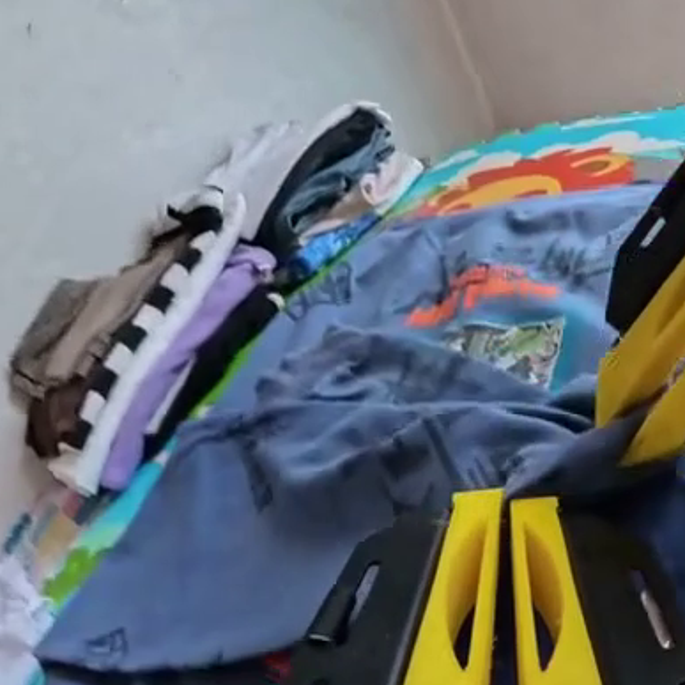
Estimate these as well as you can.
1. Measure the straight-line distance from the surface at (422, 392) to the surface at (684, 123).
0.607 m
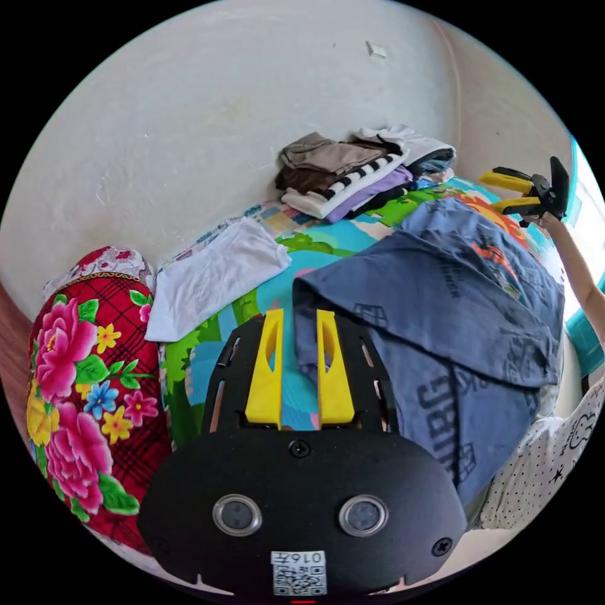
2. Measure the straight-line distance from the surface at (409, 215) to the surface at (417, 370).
0.366 m
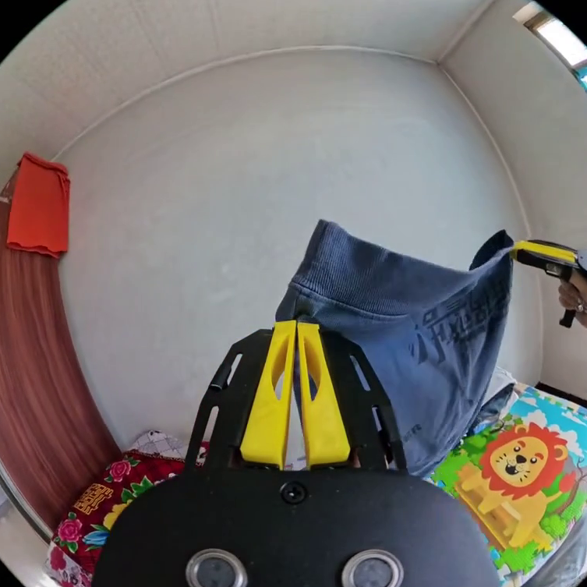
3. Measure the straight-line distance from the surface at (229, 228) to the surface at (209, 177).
0.244 m
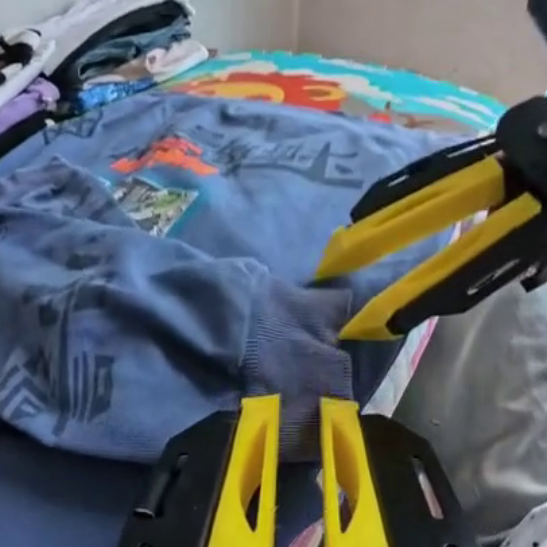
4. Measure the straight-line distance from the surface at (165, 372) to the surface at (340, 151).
0.295 m
